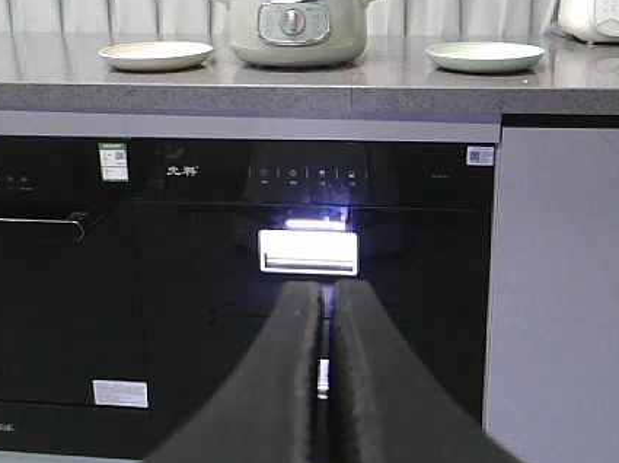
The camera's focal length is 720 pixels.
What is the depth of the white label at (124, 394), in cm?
133.3
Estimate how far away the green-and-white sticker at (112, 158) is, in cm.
121.8
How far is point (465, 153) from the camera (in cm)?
111.6
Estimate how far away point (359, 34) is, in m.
1.247
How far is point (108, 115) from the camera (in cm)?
116.0
